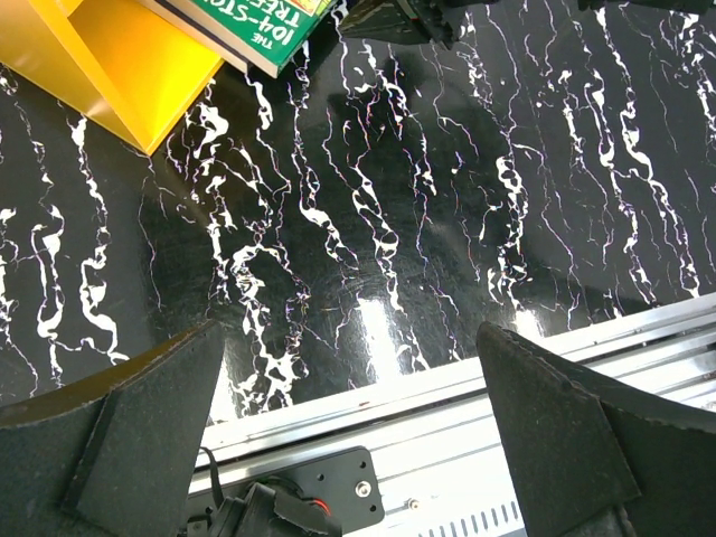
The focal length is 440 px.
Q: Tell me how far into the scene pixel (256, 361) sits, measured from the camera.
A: Approx. 41.2 cm
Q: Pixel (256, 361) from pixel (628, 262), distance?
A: Approx. 41.8 cm
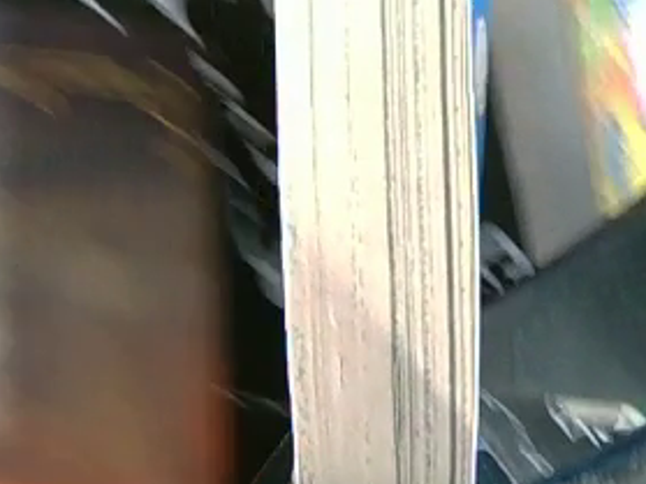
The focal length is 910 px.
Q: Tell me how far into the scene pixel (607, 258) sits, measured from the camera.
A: Approx. 22.5 cm
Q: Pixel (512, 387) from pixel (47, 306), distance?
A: Approx. 13.0 cm
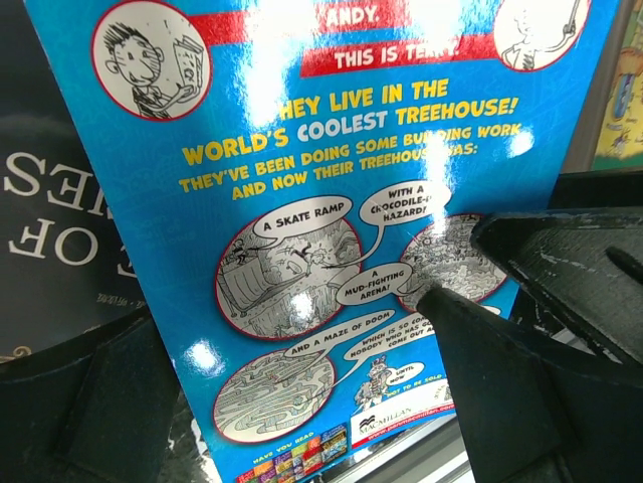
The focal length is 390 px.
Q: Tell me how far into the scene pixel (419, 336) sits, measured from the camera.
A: Approx. 15.4 cm
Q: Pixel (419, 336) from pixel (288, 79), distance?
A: Approx. 10.9 cm
